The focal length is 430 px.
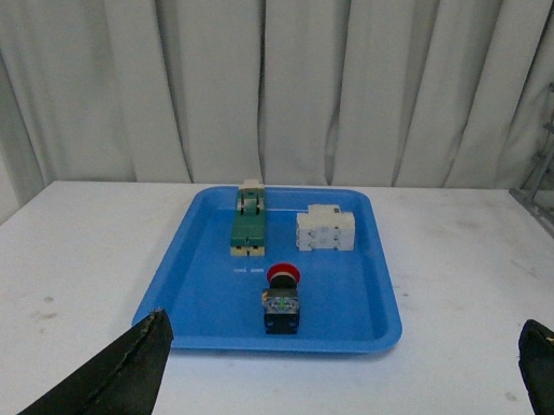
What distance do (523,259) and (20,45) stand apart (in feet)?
2.55

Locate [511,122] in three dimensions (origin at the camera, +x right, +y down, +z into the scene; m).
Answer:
(0.367, -0.134, 0.657)

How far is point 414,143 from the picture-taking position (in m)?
0.69

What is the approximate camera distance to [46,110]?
70.5 centimetres

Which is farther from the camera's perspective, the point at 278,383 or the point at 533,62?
the point at 533,62

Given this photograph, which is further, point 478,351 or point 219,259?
point 219,259

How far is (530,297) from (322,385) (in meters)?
0.29

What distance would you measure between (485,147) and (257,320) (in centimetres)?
47.1

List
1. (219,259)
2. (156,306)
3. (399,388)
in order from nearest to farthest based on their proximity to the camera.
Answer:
(399,388) < (156,306) < (219,259)

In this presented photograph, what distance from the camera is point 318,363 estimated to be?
1.369ft

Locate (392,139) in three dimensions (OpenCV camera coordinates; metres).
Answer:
(0.188, -0.111, 0.695)

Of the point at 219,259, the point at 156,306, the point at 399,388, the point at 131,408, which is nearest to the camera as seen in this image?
the point at 131,408

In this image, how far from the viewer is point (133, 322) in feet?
1.44

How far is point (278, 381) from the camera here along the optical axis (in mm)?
400

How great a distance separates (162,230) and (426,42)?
1.539ft

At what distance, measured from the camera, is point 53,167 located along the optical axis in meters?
0.76

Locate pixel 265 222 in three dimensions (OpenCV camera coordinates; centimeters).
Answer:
(-1.6, 2.0, 59.0)

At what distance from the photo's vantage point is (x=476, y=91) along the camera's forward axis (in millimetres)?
648

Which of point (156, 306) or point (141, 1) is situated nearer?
point (156, 306)

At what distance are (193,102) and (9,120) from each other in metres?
0.29

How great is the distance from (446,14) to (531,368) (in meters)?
0.61

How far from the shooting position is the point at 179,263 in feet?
1.72

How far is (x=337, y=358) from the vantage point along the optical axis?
0.42 meters
